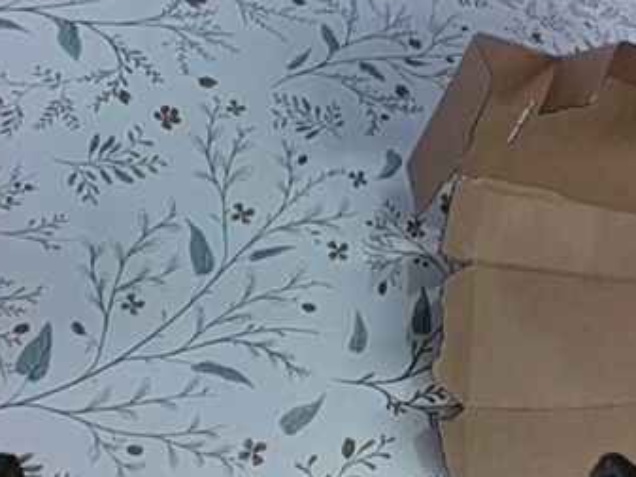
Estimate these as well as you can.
Looking at this photo, would you say the spot at pixel <385, 157> is nearer to the camera than the spot at pixel <435, 447>? (Y/N)
N
Report the depth value at the spot at pixel <159, 451>. [centimeters]
31.9cm
From the camera's point of view, is the spot at pixel <580, 178> or the spot at pixel <63, 453> farther away?
The spot at pixel <580, 178>
Find the depth of the spot at pixel <216, 325>. [centimeters]
35.5cm
